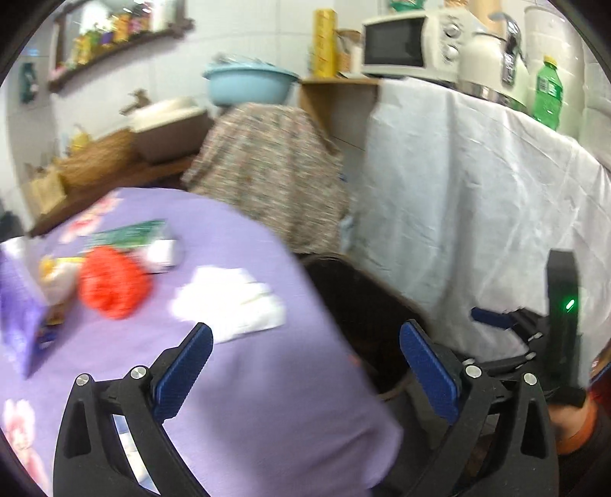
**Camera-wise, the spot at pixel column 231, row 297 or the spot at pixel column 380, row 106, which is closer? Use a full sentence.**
Between the spot at pixel column 231, row 297 and the spot at pixel column 380, row 106, the one closer to the camera is the spot at pixel column 231, row 297.

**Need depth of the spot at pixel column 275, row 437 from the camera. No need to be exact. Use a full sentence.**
The spot at pixel column 275, row 437 appears at a camera distance of 0.12 meters.

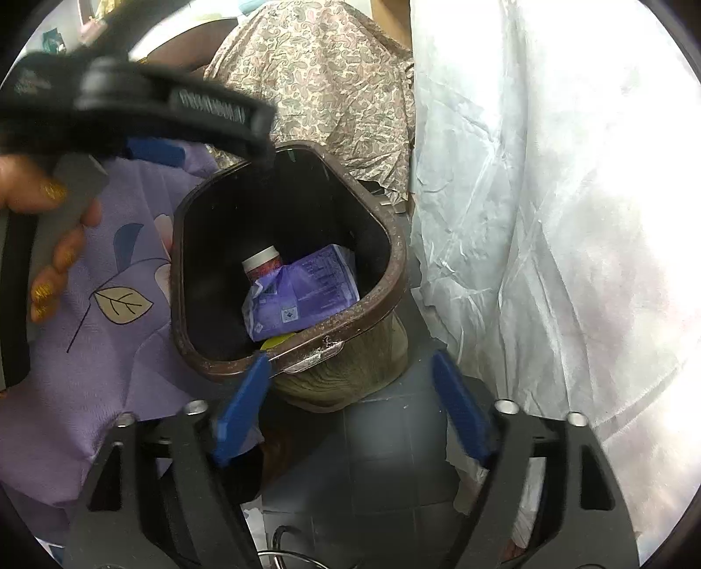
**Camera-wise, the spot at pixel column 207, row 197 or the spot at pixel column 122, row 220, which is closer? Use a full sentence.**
Between the spot at pixel column 207, row 197 and the spot at pixel column 122, row 220, the one closer to the camera is the spot at pixel column 122, row 220.

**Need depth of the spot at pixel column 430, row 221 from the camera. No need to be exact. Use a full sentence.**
The spot at pixel column 430, row 221 appears at a camera distance of 0.48 meters.

